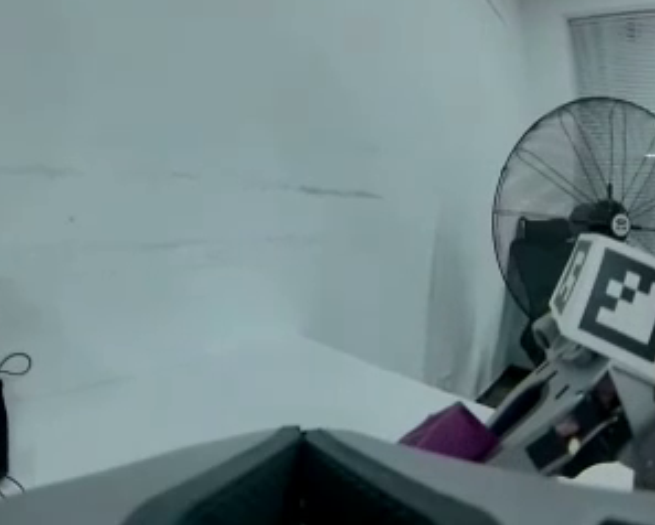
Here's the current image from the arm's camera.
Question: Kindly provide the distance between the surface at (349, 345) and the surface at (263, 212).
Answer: 41.2 centimeters

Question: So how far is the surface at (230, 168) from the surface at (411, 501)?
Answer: 55.6 centimeters

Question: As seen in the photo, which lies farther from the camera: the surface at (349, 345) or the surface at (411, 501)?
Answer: the surface at (349, 345)

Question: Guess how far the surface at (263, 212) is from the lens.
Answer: 60.0 centimeters

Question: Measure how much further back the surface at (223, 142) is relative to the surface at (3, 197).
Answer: 21.5 centimeters

